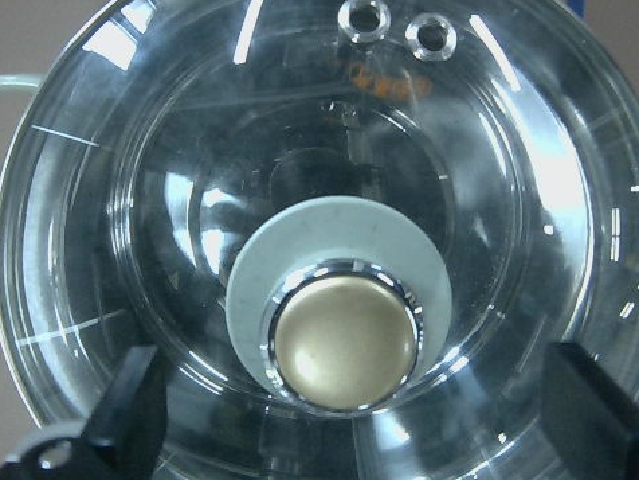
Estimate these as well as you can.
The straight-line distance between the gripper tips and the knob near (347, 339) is 0.6 centimetres.
